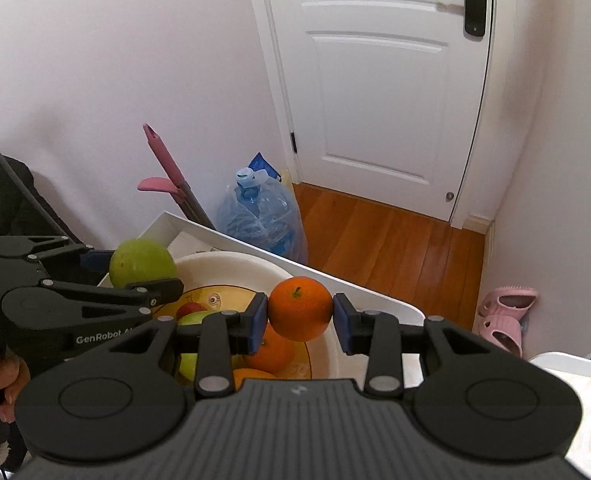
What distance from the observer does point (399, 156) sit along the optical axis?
41.74 inches

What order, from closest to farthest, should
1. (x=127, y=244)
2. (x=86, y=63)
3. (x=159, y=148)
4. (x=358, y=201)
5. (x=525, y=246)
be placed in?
(x=127, y=244) < (x=159, y=148) < (x=86, y=63) < (x=525, y=246) < (x=358, y=201)

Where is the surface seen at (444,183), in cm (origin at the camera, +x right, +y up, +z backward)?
(60.1, 22.5, -103.9)

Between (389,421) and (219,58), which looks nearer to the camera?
(389,421)

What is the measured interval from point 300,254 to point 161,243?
29.77 inches

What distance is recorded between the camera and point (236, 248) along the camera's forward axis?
0.819 feet

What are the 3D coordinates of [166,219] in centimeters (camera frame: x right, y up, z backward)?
(-13.6, 2.1, -28.5)

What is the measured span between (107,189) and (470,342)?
78.9 cm

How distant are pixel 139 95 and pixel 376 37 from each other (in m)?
0.736

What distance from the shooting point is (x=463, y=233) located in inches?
44.57

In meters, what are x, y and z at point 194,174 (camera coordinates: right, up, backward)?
(-0.332, 0.215, -0.895)

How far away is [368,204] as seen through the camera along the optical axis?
1318 millimetres

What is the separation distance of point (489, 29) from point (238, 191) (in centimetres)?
92.0

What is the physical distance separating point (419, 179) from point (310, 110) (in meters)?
0.531

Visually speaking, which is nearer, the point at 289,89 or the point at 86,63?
the point at 86,63

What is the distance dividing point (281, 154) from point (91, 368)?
1.343 metres

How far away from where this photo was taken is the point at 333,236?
48.71 inches

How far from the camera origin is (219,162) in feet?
3.226

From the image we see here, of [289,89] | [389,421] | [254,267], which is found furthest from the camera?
[289,89]

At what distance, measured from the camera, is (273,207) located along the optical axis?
83.9cm

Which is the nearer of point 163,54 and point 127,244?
point 127,244

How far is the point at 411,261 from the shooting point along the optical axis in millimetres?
1100

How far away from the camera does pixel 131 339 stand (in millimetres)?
75
